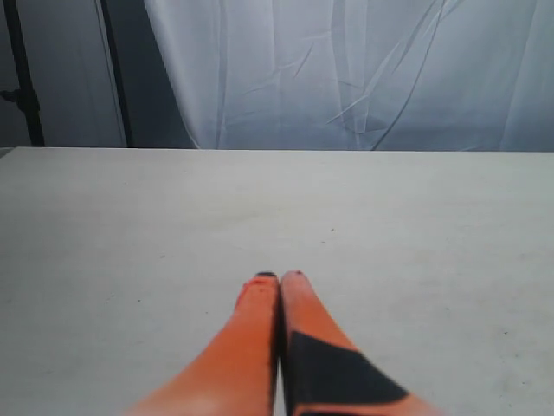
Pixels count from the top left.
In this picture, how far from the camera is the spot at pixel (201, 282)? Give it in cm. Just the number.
41.0

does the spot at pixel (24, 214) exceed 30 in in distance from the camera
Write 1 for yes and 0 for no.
0

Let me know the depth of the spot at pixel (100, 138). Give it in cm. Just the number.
106.0

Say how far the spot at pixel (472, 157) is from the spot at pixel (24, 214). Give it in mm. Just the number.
635

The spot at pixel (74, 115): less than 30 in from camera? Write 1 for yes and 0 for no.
0

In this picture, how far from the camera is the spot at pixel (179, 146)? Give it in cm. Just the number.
105.3

